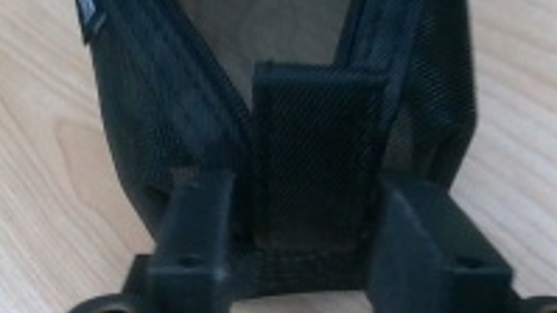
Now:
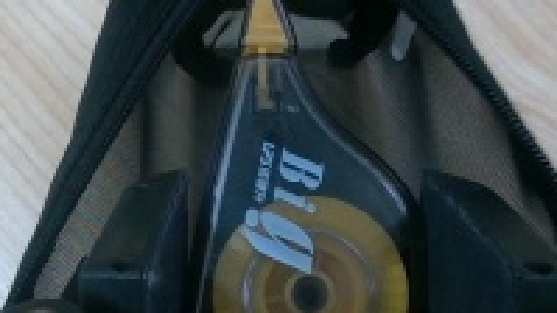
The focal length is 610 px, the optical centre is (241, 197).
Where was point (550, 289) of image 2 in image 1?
on the gripper
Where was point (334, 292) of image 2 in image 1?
out of view
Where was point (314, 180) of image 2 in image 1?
out of view
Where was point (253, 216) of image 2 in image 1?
out of view
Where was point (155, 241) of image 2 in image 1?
on the gripper
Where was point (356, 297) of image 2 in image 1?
out of view
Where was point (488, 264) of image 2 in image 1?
on the gripper
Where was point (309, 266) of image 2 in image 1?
out of view
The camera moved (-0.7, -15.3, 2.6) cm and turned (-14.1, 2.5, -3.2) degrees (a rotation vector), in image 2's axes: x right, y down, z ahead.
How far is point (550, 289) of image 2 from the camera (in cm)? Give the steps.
Match in image 1: it moves with the camera, so can't triangulate
Depth by eye ≈ 7.3 cm
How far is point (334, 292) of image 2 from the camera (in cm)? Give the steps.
Match in image 1: out of view, so can't triangulate
Depth by eye ≈ 9.1 cm
